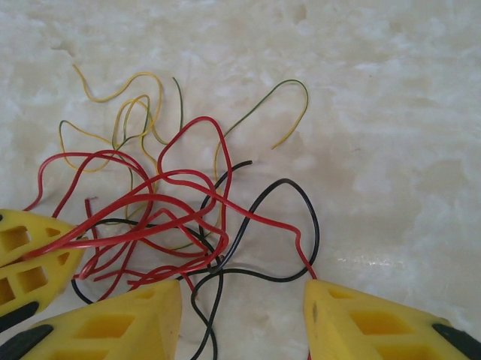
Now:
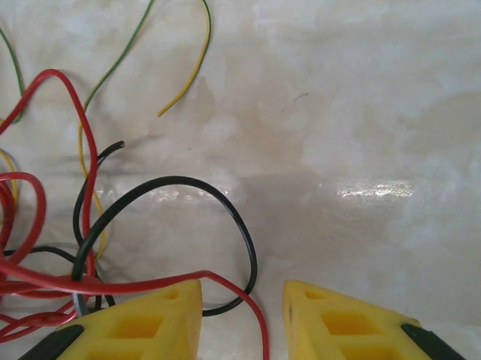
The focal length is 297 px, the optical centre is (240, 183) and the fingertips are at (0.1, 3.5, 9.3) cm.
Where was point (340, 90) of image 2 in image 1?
[379, 149]
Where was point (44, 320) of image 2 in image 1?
[171, 273]
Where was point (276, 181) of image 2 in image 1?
[337, 198]
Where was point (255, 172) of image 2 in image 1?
[324, 191]
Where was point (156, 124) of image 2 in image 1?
[263, 155]
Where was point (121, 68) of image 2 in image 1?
[247, 119]
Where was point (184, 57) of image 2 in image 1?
[287, 118]
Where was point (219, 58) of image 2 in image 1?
[309, 122]
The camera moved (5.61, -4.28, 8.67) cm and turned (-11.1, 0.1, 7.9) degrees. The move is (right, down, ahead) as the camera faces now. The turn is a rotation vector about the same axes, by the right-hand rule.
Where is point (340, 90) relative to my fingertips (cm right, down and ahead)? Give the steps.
Same point in image 1: (379, 149)
Lens distortion: small
Corrected for the turn = (379, 149) rotated by (11.1, -0.1, -7.9) degrees = (375, 69)
Disparity in x = 375 - 340 = 35 px
Pixels from centre = 375 - 240 = 135 px
Depth = (focal length * move right - pixels from centre * move ahead) / disparity = (297 * 5.61 - 135 * 8.67) / 35 = (1666.17 - 1170.45) / 35 = 495.72 / 35 = 14.2 cm
Right of the camera = (x - centre x) * depth / focal length = (340 - 240) * 14.2 / 297 = 4.8 cm
Down from the camera = (y - centre y) * depth / focal length = (90 - 183) * 14.2 / 297 = -4.4 cm
Offset = (right, down, depth) - fingertips = (4.8, -4.4, 14.2) - (0.1, 3.5, 9.3) = (4.7, -7.9, 4.9) cm
Between the fingers? no
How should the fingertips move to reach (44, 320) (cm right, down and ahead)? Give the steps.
Same point in image 1: (171, 273)
Lens distortion: small
Corrected for the turn = (171, 273) rotated by (11.1, -0.1, -7.9) degrees = (182, 221)
Disparity in x = 182 - 44 = 138 px
Pixels from centre = 182 - 240 = -58 px
Depth = (focal length * move right - pixels from centre * move ahead) / disparity = (297 * 5.61 - (-58) * 8.67) / 138 = (1666.17 - (-502.86)) / 138 = 2169.03 / 138 = 15.7 cm
Right of the camera ~ -10.5 cm
Down from the camera ~ 7.4 cm
Offset = (right, down, depth) - fingertips = (-10.5, 7.4, 15.7) - (0.1, 3.5, 9.3) = (-10.6, 3.9, 6.4) cm
Between the fingers? no
